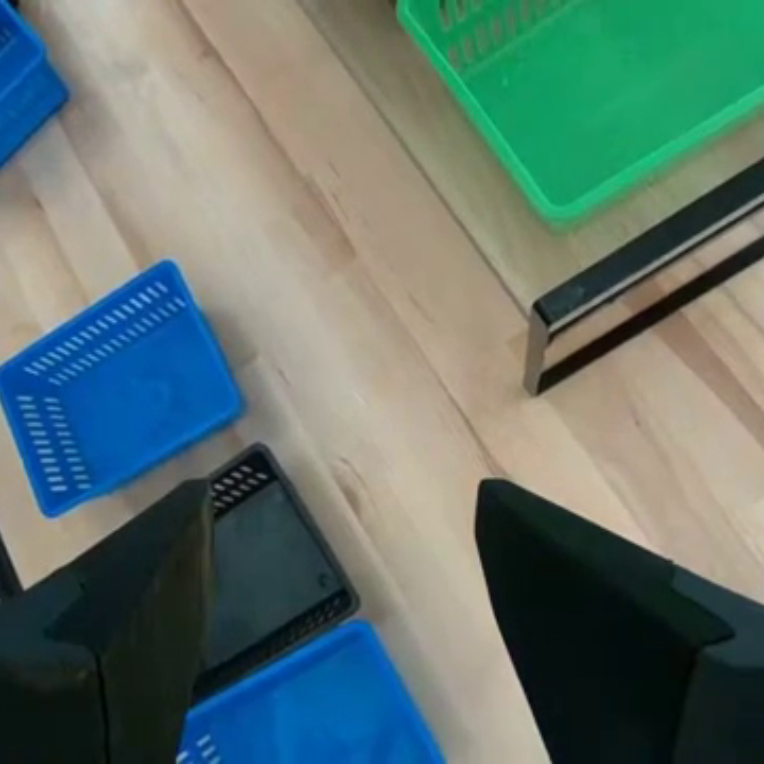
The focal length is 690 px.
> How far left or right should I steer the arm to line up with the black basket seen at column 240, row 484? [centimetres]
Left: 5 centimetres.
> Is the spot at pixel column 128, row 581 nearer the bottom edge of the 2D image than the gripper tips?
Yes.
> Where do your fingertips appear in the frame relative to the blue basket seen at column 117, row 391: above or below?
Below.
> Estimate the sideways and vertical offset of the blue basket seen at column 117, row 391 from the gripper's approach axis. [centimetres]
Left: 14 centimetres, down: 13 centimetres.
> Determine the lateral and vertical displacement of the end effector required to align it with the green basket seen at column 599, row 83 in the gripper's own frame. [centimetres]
Right: 18 centimetres, up: 8 centimetres.
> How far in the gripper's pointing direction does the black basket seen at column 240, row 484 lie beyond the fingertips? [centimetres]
30 centimetres.
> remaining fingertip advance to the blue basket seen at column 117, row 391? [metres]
0.38 metres.
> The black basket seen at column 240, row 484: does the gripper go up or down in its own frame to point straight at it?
Down.
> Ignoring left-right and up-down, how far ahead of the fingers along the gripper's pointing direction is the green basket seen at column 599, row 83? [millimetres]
379 millimetres.
